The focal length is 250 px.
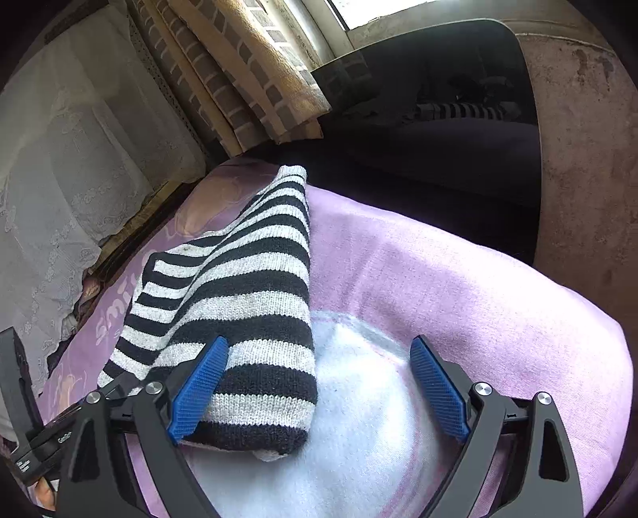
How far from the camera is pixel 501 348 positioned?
84 millimetres

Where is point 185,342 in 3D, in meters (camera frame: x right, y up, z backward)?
(-0.071, -0.037, -0.112)

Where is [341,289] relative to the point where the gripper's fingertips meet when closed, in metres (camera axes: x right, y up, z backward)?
(0.011, 0.025, -0.022)

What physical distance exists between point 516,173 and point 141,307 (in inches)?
18.98

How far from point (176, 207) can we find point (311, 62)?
0.56 metres

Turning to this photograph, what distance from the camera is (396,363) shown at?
107mm

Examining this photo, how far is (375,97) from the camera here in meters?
0.35

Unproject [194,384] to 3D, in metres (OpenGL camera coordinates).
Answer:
(-0.047, -0.042, -0.075)

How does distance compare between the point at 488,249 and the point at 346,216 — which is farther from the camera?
the point at 346,216

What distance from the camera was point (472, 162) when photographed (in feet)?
1.01

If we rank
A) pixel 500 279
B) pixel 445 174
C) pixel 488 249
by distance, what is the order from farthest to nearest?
pixel 445 174, pixel 488 249, pixel 500 279

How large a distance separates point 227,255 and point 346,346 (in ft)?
0.33

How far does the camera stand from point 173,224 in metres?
0.41

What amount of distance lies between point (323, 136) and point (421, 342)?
41.5 centimetres

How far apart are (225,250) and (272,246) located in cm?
4.4

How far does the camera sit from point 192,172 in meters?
0.64

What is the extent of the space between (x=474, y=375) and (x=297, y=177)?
214 mm

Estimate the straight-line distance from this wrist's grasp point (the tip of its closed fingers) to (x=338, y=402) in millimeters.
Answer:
36

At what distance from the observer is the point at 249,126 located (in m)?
0.37

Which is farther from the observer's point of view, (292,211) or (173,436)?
(292,211)

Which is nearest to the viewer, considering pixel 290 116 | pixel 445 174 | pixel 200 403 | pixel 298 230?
pixel 200 403

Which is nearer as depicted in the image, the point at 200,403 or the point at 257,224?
the point at 200,403

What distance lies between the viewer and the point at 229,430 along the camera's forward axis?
0.08 meters

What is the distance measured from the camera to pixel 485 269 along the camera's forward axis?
11.2 cm

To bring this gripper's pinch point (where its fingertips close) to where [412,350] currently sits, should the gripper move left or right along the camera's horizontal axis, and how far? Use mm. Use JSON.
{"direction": "right", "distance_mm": 41}

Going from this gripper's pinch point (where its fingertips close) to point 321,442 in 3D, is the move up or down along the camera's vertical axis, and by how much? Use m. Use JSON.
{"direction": "down", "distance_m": 0.039}

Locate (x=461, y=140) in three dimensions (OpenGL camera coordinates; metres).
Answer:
(0.227, 0.213, -0.311)
